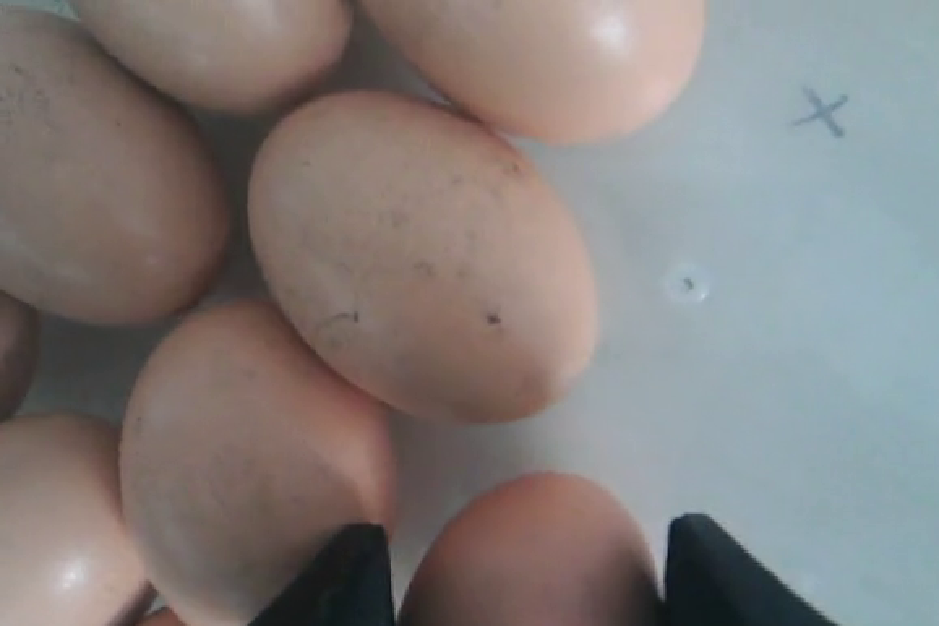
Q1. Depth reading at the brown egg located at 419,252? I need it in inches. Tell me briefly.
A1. The camera sees the brown egg located at 419,252 at a depth of 4.1 inches.

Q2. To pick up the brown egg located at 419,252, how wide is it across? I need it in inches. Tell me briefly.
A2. To fit around the brown egg located at 419,252, the fingers should spread 2.2 inches.

